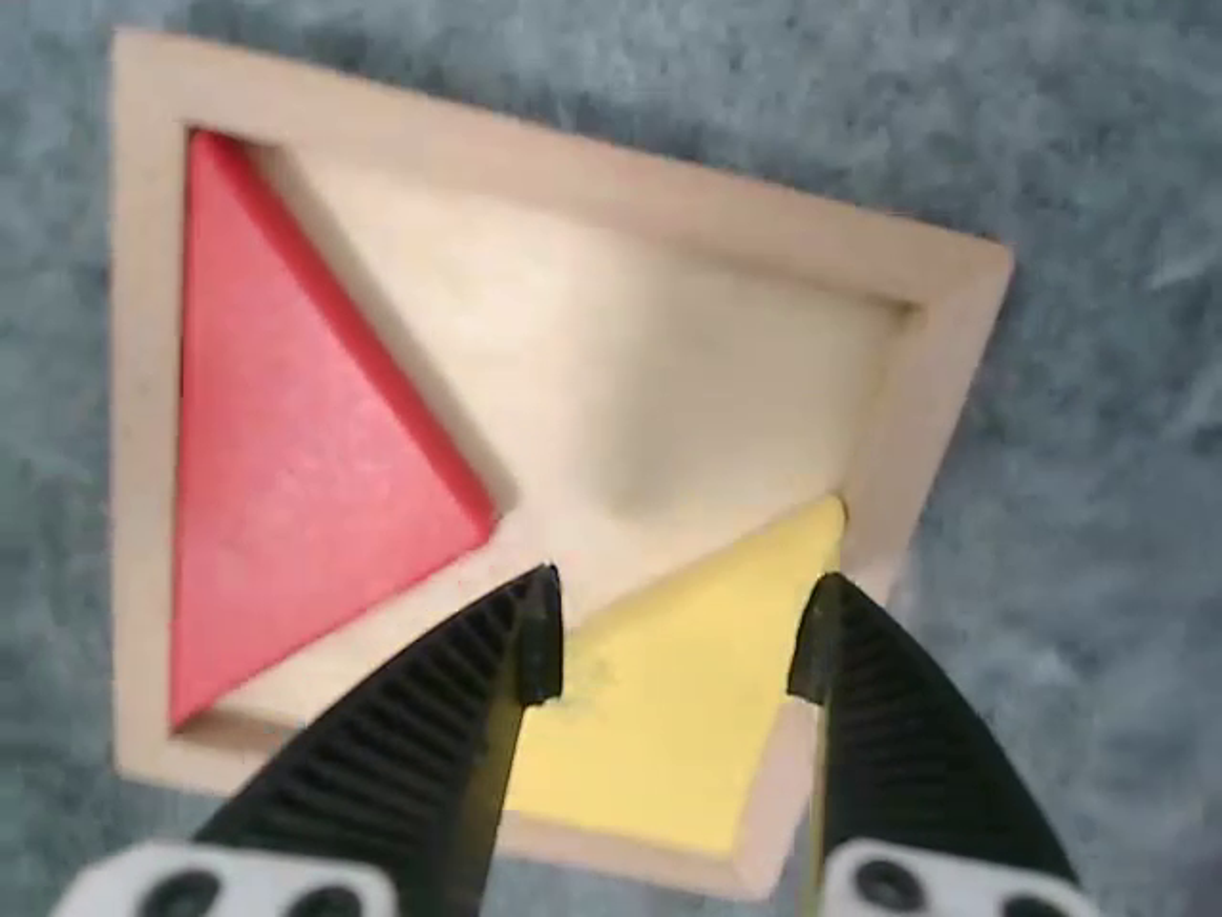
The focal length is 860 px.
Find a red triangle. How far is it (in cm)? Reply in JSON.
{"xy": [329, 495], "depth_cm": 13.8}
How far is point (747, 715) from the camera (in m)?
0.153
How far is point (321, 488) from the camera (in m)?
0.137
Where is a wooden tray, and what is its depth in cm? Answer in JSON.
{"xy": [669, 352], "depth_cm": 13.0}
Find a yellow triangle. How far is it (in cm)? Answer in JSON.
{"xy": [646, 753], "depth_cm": 15.7}
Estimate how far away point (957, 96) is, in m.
0.118
